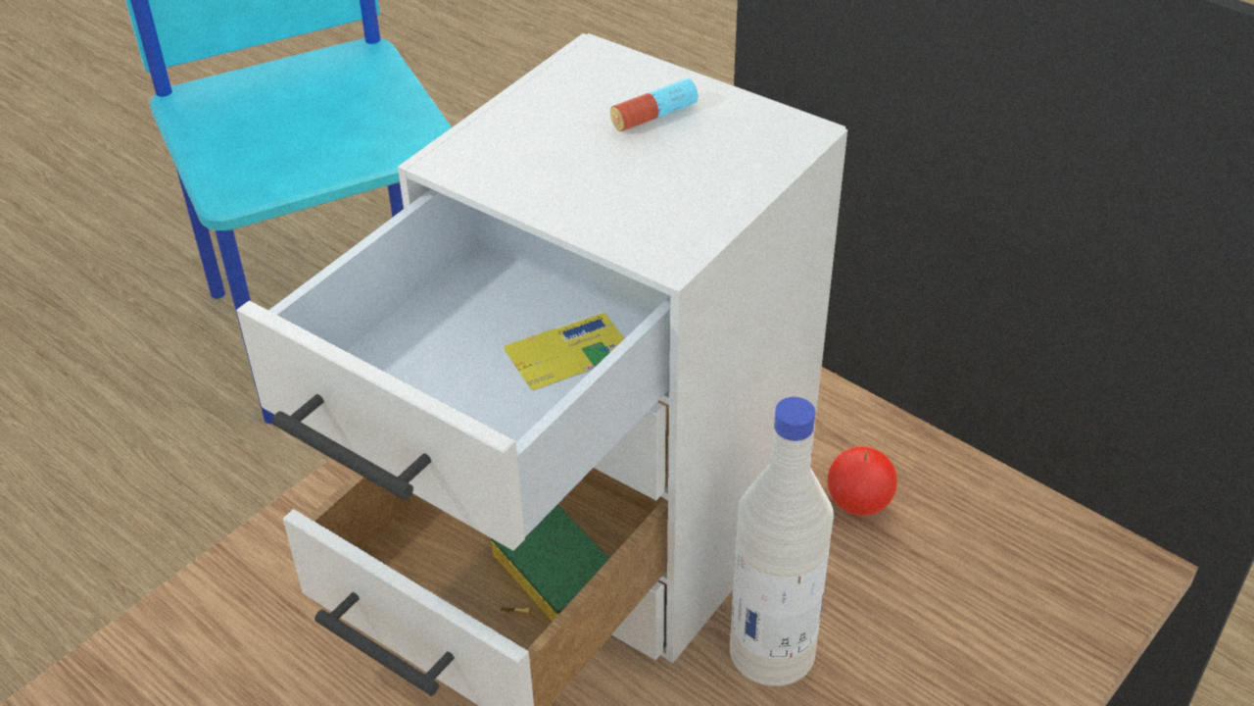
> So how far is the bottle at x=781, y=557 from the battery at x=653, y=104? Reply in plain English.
Close to 14.5 inches.
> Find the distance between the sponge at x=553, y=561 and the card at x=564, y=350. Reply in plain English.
7.6 inches
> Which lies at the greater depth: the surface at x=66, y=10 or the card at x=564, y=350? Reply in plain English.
The surface at x=66, y=10 is deeper.
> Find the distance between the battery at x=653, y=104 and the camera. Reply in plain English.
Its depth is about 44.2 inches.
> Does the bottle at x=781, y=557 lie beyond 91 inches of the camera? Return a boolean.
false
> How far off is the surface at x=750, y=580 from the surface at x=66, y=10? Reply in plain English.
Roughly 120.8 inches.
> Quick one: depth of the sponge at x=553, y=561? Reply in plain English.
46.5 inches, roughly.
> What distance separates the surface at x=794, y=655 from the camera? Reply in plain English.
Roughly 48.5 inches.
